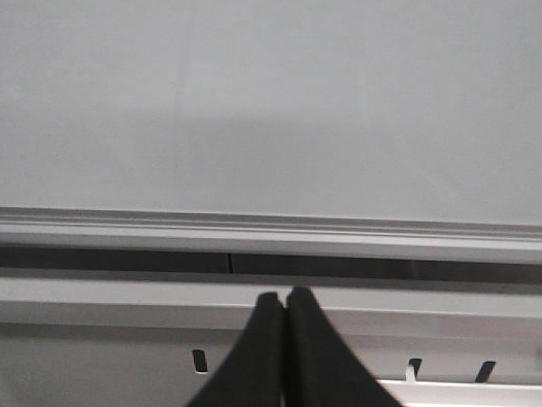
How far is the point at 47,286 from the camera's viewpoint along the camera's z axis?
256 mm

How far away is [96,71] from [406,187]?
0.15 meters

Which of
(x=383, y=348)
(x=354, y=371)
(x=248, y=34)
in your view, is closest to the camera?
(x=354, y=371)

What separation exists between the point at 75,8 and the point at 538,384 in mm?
317

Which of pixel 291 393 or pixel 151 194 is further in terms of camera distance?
pixel 151 194

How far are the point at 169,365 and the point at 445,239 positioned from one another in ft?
0.59

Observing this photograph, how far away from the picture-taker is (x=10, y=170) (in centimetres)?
21.9

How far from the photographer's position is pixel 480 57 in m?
0.22

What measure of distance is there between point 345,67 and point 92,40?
0.10 metres

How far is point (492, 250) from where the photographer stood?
246 millimetres

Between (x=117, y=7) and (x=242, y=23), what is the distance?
1.81 inches

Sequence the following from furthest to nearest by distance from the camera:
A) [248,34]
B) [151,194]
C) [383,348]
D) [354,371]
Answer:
[383,348] → [151,194] → [248,34] → [354,371]

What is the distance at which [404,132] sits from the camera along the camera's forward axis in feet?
0.78

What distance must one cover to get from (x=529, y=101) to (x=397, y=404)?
0.21 m

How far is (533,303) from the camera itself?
255 millimetres

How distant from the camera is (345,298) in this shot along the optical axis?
25.0 centimetres

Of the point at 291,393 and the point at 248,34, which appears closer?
the point at 291,393

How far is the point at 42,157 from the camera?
8.59 inches

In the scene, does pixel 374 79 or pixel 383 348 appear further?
pixel 383 348

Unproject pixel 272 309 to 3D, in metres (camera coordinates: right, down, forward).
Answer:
(0.000, 0.021, 0.102)

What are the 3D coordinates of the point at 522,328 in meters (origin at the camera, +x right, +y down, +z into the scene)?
(0.127, 0.063, 0.254)

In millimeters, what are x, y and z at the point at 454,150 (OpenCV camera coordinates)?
(91, -26, 247)

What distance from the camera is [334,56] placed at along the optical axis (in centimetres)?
21.3
